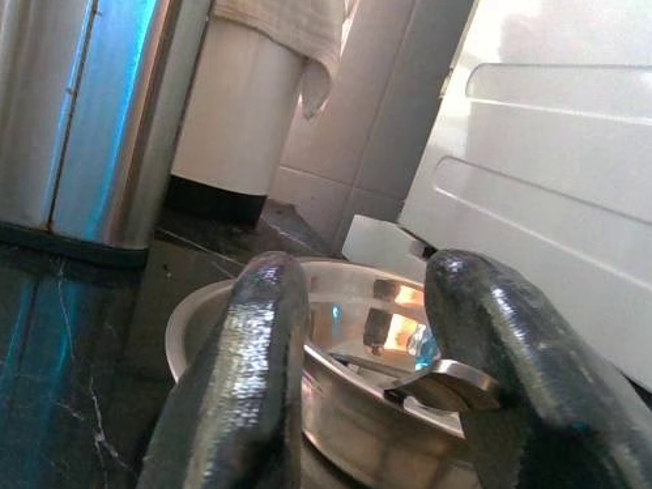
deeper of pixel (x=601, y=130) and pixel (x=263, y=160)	Pixel (x=263, y=160).
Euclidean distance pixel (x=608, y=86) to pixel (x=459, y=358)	35 cm.
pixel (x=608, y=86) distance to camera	36 cm.
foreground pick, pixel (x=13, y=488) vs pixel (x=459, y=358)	Pixel (x=459, y=358).
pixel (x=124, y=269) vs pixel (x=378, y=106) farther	Pixel (x=378, y=106).
